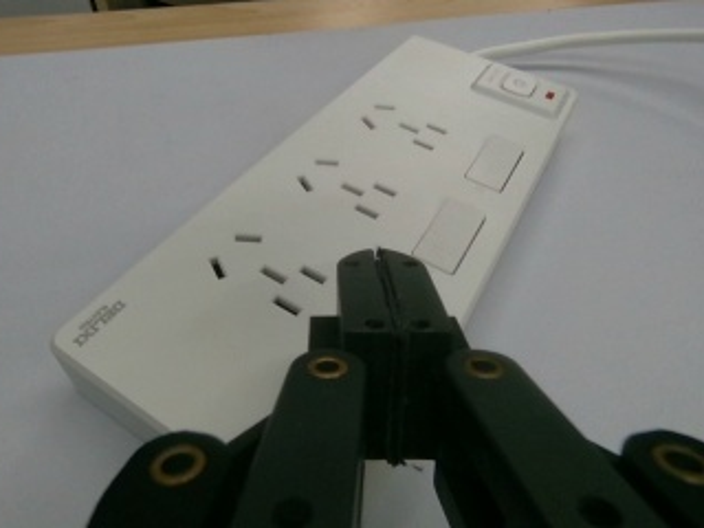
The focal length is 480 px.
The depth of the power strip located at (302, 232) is 5.8 inches.
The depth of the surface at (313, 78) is 9.8 inches.
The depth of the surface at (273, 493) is 2.0 inches.
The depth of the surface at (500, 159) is 7.1 inches.
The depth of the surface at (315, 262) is 5.5 inches.
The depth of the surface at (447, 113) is 7.8 inches.
